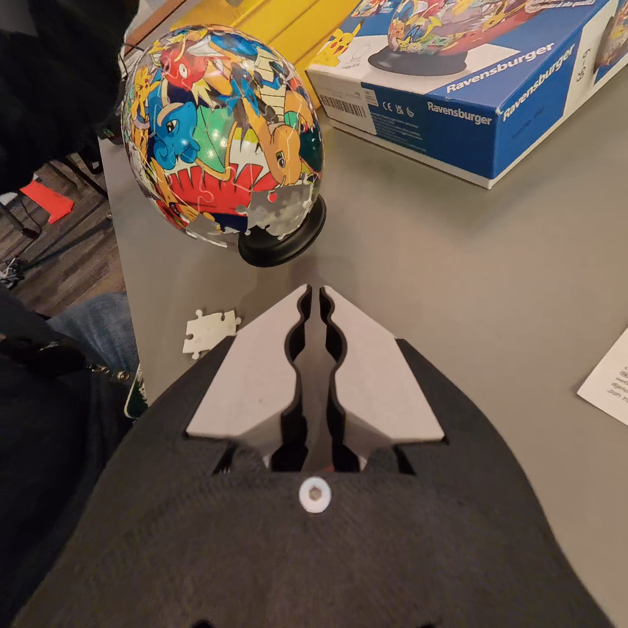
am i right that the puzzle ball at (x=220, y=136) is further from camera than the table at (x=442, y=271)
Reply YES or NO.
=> NO
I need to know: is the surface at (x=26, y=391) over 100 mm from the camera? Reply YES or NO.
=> YES
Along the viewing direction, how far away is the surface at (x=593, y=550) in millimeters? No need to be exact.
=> 97 mm
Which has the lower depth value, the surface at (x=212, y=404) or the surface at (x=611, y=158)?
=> the surface at (x=212, y=404)
